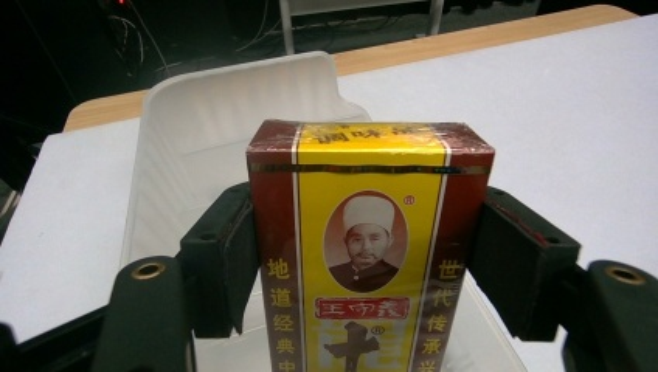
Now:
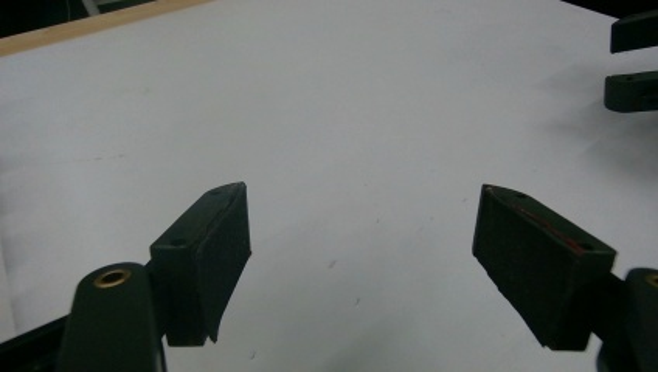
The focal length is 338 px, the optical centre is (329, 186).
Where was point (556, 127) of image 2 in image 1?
out of view
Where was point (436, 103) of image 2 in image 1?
out of view
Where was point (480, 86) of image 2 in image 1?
out of view
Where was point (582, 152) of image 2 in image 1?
out of view
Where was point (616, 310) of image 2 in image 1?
on the gripper
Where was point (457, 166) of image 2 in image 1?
out of view
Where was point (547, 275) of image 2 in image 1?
on the gripper
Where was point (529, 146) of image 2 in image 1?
out of view
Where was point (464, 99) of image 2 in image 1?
out of view
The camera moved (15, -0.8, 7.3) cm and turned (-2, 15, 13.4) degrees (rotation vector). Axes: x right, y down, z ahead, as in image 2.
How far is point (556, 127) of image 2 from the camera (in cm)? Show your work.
Same point in image 1: out of view, so can't triangulate
Depth by eye ≈ 23.7 cm
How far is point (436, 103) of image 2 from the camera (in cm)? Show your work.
Same point in image 1: out of view, so can't triangulate
Depth by eye ≈ 25.3 cm
